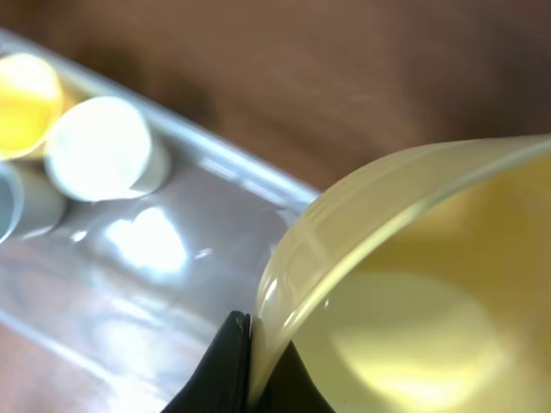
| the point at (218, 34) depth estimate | 35.6 cm |
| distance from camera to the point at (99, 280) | 35.5 cm |
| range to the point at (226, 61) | 35.6 cm |
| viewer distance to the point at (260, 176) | 35.4 cm |
